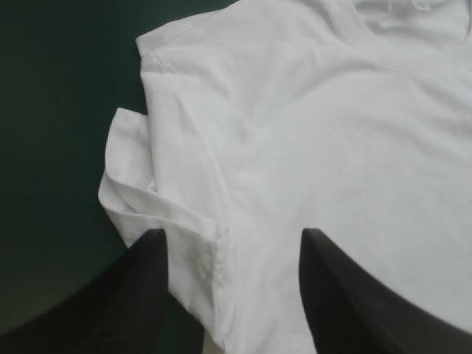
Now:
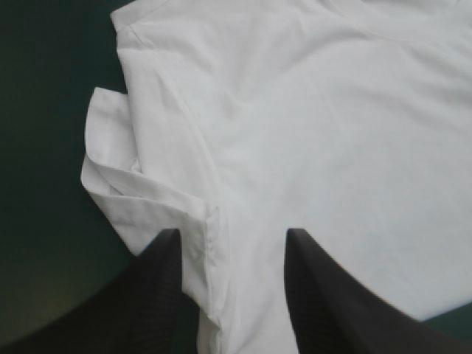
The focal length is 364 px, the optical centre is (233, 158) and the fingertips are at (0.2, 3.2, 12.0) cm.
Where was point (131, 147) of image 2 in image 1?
[148, 166]
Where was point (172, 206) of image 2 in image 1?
[184, 225]
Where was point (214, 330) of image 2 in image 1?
[219, 352]
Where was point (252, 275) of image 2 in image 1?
[258, 299]
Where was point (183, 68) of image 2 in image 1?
[201, 93]
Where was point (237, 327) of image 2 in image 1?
[240, 351]
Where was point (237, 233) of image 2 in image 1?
[244, 256]
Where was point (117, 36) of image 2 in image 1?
[141, 60]
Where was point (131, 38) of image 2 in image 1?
[154, 63]
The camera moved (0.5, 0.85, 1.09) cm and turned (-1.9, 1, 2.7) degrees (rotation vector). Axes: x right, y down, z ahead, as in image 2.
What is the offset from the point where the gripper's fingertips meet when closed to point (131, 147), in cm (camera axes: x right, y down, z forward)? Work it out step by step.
Match in image 1: (148, 166)
Lens distortion: small
With the camera's turn undone = (148, 166) rotated by (1.9, -1, -2.7) degrees = (141, 158)
Shift in y = 158 - 147 = 11 px
Pixels from centre = 158 - 158 = 0 px
Depth = (focal length · move down - pixels from centre · move ahead) / shift = (364 · 0.85 - 0 · 1.09) / 11 = (309.4 - 0) / 11 = 309.4 / 11 = 28.1 cm
Right of the camera = (x - centre x) · depth / focal length = (131 - 233) · 28.1 / 364 = -7.9 cm
Down from the camera = (y - centre y) · depth / focal length = (147 - 158) · 28.1 / 364 = -0.8 cm
From the fingertips = (right, down, depth) - fingertips = (-7.9, -0.8, 28.1) - (0.2, 3.2, 12.0) = (-8.1, -4.0, 16.1) cm
Would the fingertips close on that exact spot? no
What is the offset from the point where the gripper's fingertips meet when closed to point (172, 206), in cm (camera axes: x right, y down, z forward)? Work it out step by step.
Match in image 1: (184, 225)
Lens distortion: small
With the camera's turn undone = (184, 225) rotated by (1.9, -1, -2.7) degrees = (181, 215)
Shift in x = 181 - 172 = 9 px, too small to triangulate
Depth ≈ 26.0 cm
Right of the camera = (x - centre x) · depth / focal length = (172 - 233) · 26.0 / 364 = -4.4 cm
Down from the camera = (y - centre y) · depth / focal length = (206 - 158) · 26.0 / 364 = 3.4 cm
From the fingertips = (right, down, depth) - fingertips = (-4.4, 3.4, 26.0) - (0.2, 3.2, 12.0) = (-4.6, 0.2, 14.0) cm
Would the fingertips close on that exact spot? no
